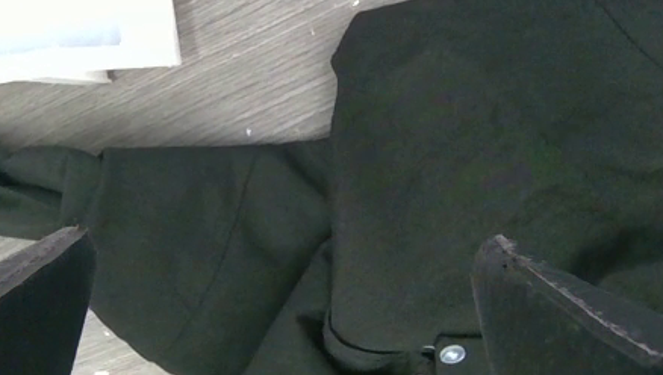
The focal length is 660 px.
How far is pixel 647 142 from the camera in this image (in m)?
0.27

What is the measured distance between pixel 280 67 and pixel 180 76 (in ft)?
0.18

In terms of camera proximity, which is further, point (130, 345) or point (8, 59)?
point (130, 345)

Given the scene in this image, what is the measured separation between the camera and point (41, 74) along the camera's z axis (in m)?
0.28

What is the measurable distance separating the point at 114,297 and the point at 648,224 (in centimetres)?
24.7

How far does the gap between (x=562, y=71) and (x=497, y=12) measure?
0.04 meters

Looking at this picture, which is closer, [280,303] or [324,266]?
[324,266]

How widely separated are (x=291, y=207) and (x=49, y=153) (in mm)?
124

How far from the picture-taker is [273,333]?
1.041 ft

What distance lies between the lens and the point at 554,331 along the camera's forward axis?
0.354 ft

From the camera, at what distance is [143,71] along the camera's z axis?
0.35 metres

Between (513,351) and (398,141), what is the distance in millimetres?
169

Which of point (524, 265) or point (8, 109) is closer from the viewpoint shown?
point (524, 265)

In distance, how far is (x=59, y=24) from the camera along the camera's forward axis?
0.36 metres

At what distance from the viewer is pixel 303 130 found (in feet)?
1.13

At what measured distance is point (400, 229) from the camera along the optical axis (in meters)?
0.29

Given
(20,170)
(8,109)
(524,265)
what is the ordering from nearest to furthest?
(524,265), (20,170), (8,109)

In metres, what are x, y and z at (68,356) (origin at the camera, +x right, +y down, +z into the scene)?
(-0.055, 0.035, 0.134)

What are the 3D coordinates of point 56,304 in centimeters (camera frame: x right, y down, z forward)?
(-5.4, 2.3, 12.6)

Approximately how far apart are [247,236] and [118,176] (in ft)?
0.23

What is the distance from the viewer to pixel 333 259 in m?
0.30

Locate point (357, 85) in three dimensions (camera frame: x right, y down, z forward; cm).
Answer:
(1.1, -4.6, 29.2)

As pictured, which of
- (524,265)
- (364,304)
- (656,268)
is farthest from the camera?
(364,304)
